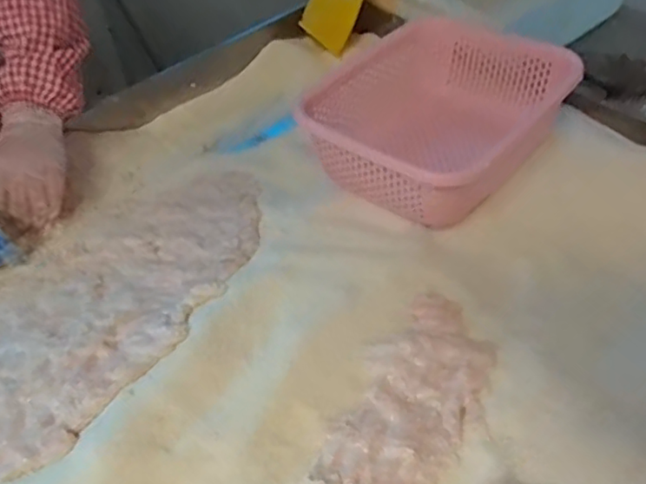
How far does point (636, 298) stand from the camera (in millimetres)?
675

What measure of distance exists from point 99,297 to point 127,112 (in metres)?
0.435

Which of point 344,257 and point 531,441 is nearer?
point 531,441

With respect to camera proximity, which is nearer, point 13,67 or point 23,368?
point 23,368

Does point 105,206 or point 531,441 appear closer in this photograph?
point 531,441

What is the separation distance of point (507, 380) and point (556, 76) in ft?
1.470

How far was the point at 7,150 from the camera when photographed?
2.605 ft

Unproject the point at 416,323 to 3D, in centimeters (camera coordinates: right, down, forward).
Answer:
(9.9, 8.7, 62.7)

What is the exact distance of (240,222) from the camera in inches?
29.18

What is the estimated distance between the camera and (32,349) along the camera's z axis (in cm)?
60.5

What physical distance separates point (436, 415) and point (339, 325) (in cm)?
13.1

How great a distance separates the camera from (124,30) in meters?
1.993

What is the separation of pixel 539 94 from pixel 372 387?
0.499 meters

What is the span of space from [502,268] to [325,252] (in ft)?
0.734

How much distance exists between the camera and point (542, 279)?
70.4 cm

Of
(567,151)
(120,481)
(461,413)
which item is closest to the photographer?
(120,481)

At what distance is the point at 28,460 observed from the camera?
526mm

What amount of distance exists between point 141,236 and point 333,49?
56.8 centimetres

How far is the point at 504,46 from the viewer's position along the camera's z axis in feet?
2.892

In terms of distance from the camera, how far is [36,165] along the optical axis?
79.2cm

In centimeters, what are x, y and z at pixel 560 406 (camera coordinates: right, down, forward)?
(23.0, 15.9, 55.4)

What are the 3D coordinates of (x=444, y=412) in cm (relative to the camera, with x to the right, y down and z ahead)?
(11.7, 16.4, 55.7)

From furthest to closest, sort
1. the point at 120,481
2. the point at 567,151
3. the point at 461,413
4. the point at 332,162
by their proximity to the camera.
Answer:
the point at 567,151
the point at 332,162
the point at 461,413
the point at 120,481
